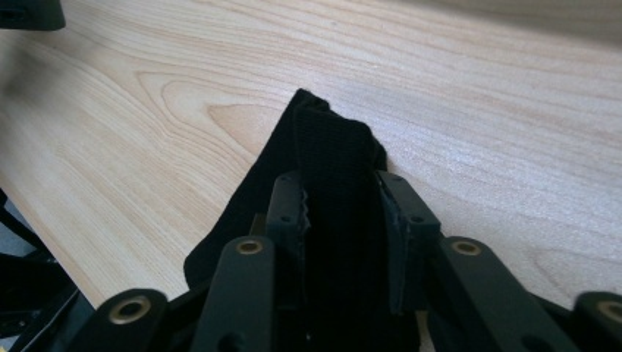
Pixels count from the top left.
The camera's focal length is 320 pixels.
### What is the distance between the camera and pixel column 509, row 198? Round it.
It's about 4 in away.

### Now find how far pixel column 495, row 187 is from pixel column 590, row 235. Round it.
Estimated: 1 in.

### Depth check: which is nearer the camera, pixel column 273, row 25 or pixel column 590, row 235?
That's pixel column 590, row 235.

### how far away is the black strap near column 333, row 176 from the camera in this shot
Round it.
It's about 4 in away.

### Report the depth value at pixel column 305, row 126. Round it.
Roughly 4 in.

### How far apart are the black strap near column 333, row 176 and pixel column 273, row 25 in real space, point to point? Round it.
4 in

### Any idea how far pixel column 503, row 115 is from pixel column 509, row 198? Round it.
Looks like 1 in.

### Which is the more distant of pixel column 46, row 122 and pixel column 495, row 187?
Pixel column 46, row 122 lies farther out.

